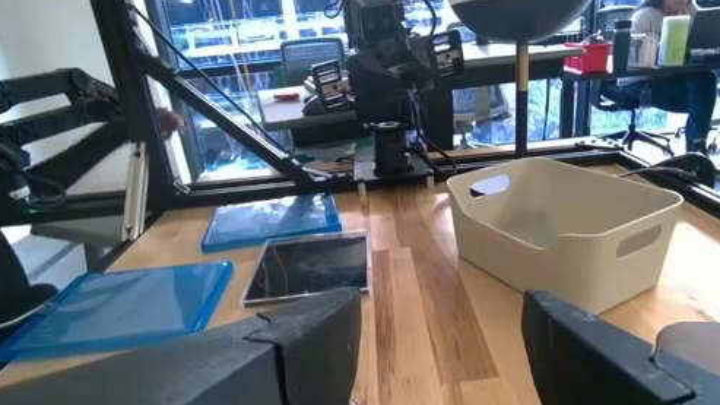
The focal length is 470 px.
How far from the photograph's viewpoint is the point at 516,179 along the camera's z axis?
55.0cm

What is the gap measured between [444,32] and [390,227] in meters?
0.246

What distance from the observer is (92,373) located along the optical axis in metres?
0.055

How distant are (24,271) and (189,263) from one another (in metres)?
0.208

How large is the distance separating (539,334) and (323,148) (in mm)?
962

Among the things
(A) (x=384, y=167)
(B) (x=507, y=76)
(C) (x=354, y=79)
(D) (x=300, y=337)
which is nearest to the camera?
(D) (x=300, y=337)

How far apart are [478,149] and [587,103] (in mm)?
2809

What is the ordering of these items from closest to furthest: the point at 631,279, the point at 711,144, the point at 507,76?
the point at 631,279 → the point at 507,76 → the point at 711,144

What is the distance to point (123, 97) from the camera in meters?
0.696

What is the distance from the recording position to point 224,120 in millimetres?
725

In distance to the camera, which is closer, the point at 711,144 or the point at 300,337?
the point at 300,337

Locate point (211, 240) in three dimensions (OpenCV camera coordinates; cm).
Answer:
(-18.5, 4.8, 60.8)

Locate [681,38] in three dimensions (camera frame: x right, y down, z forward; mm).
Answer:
(1602, -818, 2238)

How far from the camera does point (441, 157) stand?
798 mm

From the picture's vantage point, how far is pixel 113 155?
0.789m

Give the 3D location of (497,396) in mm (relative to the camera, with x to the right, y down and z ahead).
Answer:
(93, 131, 305)

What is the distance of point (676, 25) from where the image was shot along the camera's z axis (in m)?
2.234

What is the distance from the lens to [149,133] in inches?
28.12

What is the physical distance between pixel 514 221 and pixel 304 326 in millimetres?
514

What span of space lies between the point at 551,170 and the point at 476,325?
242 mm

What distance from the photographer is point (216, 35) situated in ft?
10.574

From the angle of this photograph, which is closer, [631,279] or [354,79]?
[631,279]
